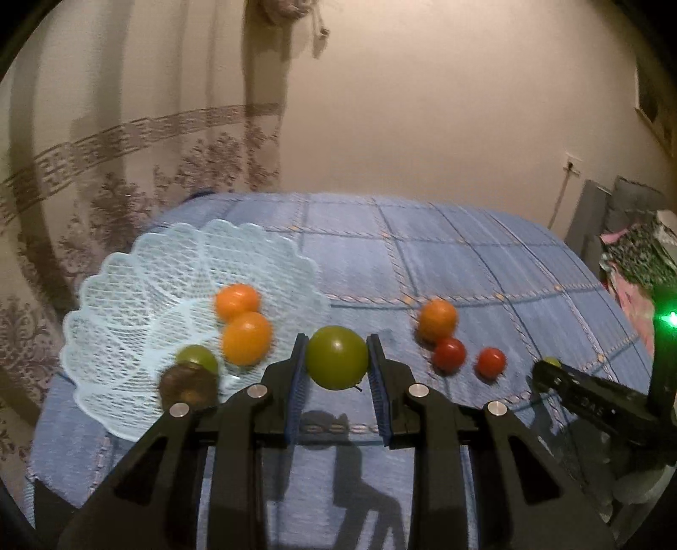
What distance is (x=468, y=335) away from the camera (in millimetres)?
230

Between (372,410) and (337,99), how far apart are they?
1072 millimetres

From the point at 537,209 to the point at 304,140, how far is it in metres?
1.26

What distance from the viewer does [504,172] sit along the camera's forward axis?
1.00 metres

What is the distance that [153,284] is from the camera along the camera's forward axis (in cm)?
21.5

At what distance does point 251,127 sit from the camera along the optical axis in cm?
85.5

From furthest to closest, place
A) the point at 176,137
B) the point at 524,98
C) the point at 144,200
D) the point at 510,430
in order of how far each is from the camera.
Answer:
the point at 524,98 > the point at 176,137 > the point at 144,200 > the point at 510,430

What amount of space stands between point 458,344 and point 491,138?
1172 mm

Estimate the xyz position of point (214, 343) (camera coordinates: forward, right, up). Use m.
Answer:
(0.195, -0.101, -0.055)

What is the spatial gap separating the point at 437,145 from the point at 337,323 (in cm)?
105.2

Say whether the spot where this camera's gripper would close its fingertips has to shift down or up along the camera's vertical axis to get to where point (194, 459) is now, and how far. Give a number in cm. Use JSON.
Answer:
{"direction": "down", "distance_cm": 1.8}

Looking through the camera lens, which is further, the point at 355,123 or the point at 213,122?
the point at 355,123

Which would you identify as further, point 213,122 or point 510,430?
point 213,122

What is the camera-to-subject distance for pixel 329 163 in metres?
1.03

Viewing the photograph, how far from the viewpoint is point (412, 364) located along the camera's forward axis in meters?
0.20

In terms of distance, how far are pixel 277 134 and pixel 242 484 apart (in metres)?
1.11

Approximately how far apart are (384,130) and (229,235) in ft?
3.11

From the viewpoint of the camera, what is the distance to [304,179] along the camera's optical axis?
3.531 feet

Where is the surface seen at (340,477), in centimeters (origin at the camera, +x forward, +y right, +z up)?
(12.7, 0.3, -12.4)

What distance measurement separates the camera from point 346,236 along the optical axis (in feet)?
1.14

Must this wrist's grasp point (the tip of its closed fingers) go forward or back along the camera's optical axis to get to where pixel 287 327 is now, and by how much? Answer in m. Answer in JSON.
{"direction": "forward", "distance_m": 0.068}

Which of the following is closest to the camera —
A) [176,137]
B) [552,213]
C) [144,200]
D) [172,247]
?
[172,247]

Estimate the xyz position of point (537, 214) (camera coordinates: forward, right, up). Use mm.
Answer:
(1101, 1126, 348)

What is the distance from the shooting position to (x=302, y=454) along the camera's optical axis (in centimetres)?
13.7

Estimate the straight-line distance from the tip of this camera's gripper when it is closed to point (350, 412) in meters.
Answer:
0.07

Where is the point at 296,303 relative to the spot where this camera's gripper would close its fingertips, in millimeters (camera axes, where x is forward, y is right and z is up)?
(76, -31, 14)

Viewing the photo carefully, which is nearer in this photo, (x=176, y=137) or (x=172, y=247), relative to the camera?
(x=172, y=247)
